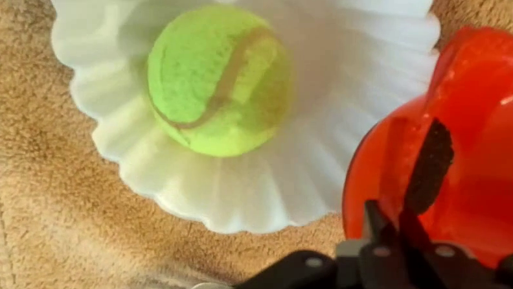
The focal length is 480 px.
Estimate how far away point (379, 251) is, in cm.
12.7
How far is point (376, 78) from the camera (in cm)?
23.3
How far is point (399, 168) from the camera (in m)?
0.156
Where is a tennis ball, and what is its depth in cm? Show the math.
Position in the image: (220, 84)
Edges: (212, 5), (227, 156)
Size in pixels = sqrt((227 - 212)^2 + (156 - 5)^2) = 152 px
Actual size ≈ 6.3 cm
Depth = focal length * actual size / size in pixels = 480 * 6.3 / 152 = 19.9 cm
